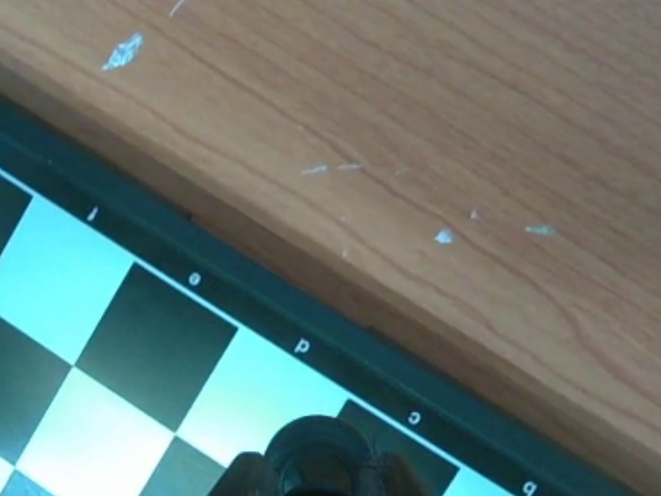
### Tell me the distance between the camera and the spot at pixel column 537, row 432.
It's 18.1 cm away.

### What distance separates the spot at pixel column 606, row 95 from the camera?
Around 17.8 cm.

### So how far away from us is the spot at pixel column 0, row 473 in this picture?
It's 17.8 cm away.

